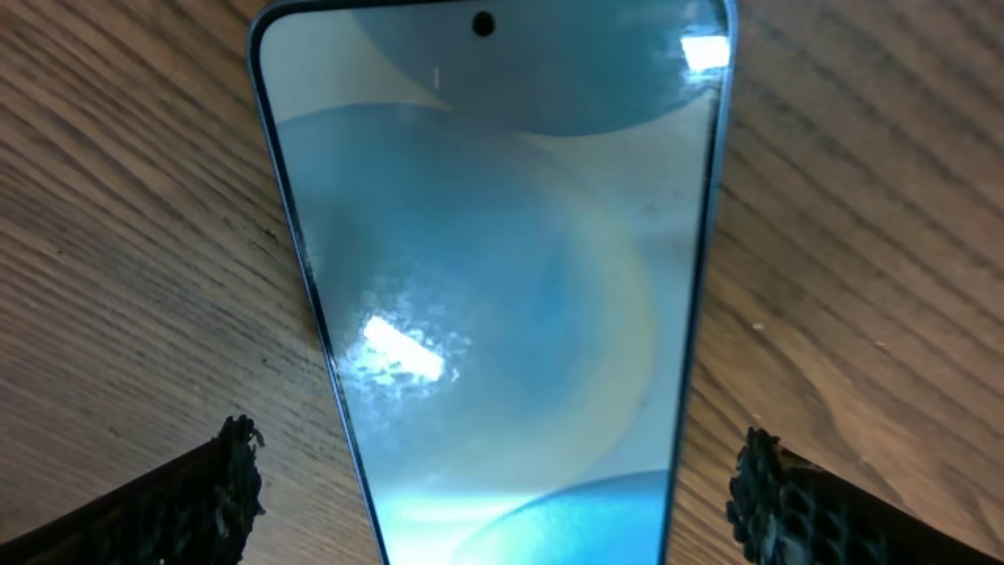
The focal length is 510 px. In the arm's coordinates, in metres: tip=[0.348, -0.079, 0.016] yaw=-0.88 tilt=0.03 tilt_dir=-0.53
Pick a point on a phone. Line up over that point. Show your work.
Phone: pixel (496, 127)
Where the gripper would land: (496, 401)
Error right in the image ≈ -0.001 m
Error up in the image ≈ 0.059 m
Image right, in the arm's axes = (cos(yaw), sin(yaw)) = (cos(-0.88), sin(-0.88)) = (0.637, -0.771)
Image up, in the arm's axes = (-sin(yaw), cos(yaw)) = (0.771, 0.637)
Move = error right × image right + error up × image up = -0.001 × (0.637, -0.771) + 0.059 × (0.771, 0.637) = (0.045, 0.038) m
Goal = tip + move = (0.348, -0.079) + (0.045, 0.038) = (0.393, -0.041) m
Length of the move = √(0.045² + 0.038²) = 0.059 m
Already lined up (within 0.02 m)? 0.059 ≥ 0.02, so no
